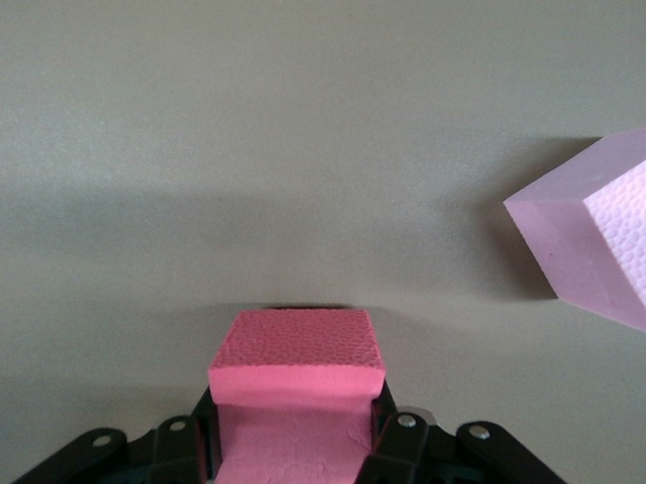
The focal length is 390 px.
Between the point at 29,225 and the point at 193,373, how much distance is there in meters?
0.11

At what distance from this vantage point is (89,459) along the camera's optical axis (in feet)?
0.32

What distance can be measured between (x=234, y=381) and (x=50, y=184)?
148mm

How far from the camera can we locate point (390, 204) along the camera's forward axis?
194 mm

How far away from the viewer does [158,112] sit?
0.19m

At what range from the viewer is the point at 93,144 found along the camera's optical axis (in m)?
0.19

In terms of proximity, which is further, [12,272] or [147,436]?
[12,272]

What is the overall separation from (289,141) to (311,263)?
0.06 meters

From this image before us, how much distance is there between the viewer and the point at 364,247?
0.20 meters

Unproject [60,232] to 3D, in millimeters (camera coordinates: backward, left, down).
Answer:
(-195, 133, -6)

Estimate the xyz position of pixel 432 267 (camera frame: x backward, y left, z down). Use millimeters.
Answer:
(-197, -54, 12)

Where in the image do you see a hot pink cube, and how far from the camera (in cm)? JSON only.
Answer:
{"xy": [298, 355], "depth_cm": 12.8}

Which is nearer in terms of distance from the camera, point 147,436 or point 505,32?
point 147,436

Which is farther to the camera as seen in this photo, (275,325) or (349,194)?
(349,194)

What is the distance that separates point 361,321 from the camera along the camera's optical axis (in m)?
0.16

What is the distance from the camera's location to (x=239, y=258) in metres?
0.20

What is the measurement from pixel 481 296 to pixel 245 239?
12.3 cm

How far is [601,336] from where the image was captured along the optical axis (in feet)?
0.66
